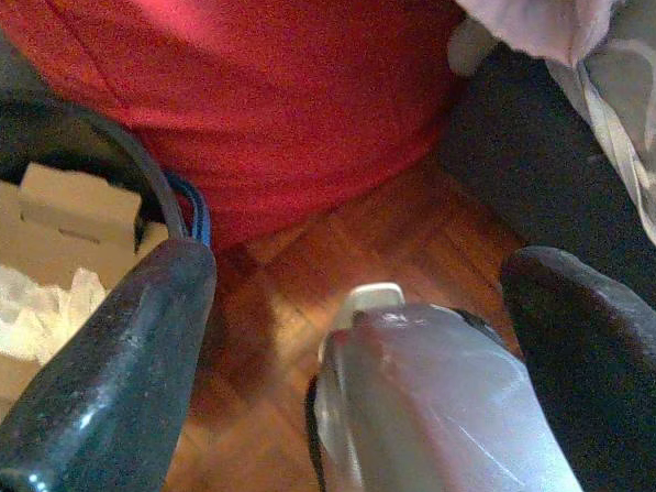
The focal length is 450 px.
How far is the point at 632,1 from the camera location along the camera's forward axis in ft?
0.97

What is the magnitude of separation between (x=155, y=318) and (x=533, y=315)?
71mm

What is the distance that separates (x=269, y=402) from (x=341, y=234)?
22.9 cm

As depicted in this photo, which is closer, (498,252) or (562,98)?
(562,98)

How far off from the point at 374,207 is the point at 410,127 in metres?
0.12

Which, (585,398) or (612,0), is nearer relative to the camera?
(585,398)

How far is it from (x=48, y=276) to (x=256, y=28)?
1.002ft

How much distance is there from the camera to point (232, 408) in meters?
0.54

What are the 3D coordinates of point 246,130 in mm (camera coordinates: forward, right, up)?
(394, -73, 103)

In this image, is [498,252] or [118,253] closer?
[118,253]

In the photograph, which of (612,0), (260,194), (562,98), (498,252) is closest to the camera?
(612,0)

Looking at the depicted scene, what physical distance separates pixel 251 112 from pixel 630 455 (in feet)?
1.19

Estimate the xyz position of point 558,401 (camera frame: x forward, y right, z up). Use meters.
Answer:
(0.081, 0.042, -0.028)

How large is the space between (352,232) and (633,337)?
53.5cm

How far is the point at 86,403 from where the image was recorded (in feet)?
0.18

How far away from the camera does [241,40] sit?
1.031 feet

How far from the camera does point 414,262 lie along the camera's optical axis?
59.2 cm

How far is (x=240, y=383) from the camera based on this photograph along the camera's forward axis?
0.55 metres

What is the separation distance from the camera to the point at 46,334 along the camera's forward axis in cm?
40.9

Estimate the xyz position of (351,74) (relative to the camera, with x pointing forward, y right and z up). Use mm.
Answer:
(407, 20, 158)

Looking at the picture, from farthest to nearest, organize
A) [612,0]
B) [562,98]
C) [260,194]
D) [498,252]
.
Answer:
[498,252]
[260,194]
[562,98]
[612,0]

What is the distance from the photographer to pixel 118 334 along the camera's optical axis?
0.06 m

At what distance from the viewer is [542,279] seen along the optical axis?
86mm
